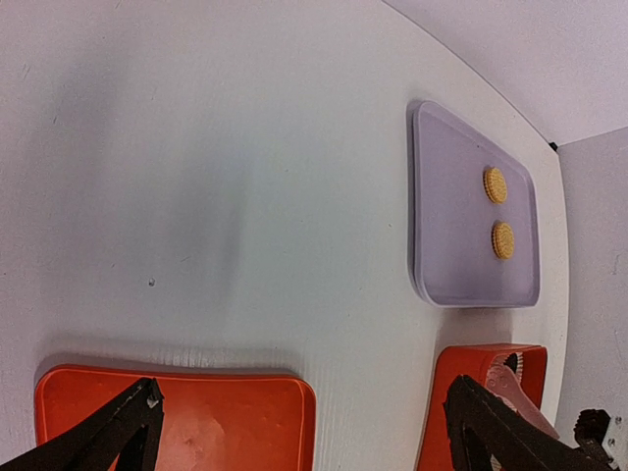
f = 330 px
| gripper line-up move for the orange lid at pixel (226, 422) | Left: 5.2 cm; down: 11.2 cm |
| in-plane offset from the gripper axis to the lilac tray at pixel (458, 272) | Right: 16.6 cm; down: 9.5 cm |
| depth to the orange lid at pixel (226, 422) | 19.4 cm |
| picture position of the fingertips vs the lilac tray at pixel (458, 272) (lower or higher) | Lower |
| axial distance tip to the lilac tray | 22.0 cm |
